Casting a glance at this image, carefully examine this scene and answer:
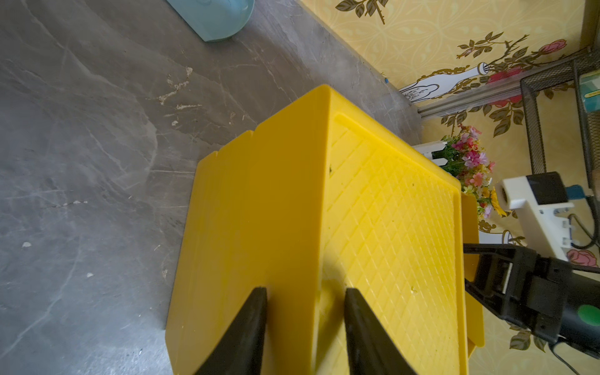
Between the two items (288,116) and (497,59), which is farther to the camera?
(497,59)

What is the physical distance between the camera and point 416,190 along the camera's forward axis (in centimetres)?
14.4

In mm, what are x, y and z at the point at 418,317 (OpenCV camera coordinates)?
(73, 78, 129)

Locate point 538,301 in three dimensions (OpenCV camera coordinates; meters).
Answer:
(0.202, 0.095, 0.178)

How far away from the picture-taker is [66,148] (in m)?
0.190

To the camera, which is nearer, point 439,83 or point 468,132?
point 468,132

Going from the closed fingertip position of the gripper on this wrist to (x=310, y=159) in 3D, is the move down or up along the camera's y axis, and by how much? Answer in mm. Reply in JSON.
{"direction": "up", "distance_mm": 59}

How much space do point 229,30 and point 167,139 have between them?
0.169 meters

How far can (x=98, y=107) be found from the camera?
0.675ft

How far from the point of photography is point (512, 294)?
7.41 inches

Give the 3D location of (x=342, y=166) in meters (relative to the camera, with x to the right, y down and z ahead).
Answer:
(0.019, -0.007, 0.097)

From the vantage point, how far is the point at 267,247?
9.9 cm

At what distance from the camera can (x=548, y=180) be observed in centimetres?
21.1

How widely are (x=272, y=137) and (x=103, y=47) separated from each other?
23.1cm

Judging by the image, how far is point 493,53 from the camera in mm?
498

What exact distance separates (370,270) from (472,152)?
21.52 inches

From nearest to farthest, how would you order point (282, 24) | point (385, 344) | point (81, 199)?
point (385, 344) < point (81, 199) < point (282, 24)

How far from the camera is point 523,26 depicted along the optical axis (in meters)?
0.428

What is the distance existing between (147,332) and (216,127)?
22.7 centimetres

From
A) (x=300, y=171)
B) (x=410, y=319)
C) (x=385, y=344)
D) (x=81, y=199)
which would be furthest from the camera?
(x=81, y=199)

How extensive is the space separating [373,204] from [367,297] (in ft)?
0.139

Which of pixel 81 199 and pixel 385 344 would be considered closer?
pixel 385 344

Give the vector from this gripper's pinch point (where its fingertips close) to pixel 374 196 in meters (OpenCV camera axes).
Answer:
(0.039, -0.043, 0.017)

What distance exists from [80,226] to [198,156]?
123 millimetres

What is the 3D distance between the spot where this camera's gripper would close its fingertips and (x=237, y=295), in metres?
0.038

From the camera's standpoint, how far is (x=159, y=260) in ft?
0.746

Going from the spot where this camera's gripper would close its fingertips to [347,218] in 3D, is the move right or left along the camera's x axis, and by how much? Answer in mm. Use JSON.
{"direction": "right", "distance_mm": 21}
